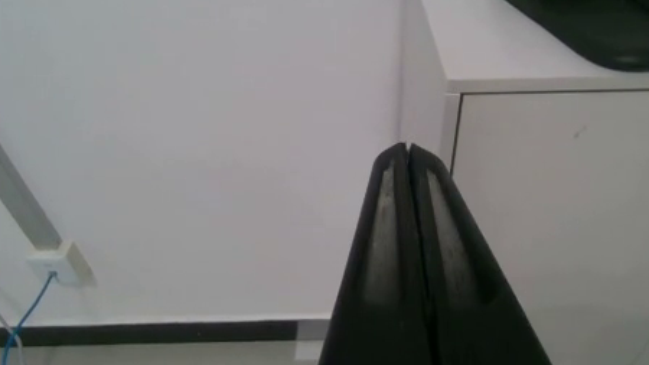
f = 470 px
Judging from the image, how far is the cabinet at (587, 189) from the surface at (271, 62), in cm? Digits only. 36.6
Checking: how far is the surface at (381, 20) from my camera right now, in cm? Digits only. 50.8
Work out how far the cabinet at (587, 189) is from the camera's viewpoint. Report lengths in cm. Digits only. 31.1
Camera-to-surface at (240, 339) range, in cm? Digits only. 90.5
